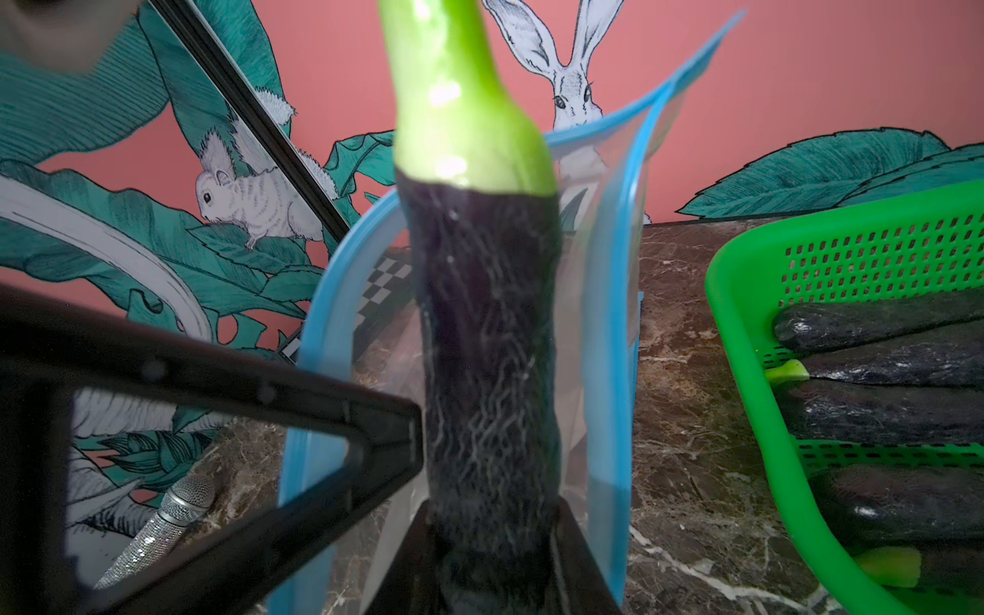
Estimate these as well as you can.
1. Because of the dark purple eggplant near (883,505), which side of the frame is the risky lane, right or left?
right
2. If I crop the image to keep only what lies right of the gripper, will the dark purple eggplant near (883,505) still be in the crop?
yes
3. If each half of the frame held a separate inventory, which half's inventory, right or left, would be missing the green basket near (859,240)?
left
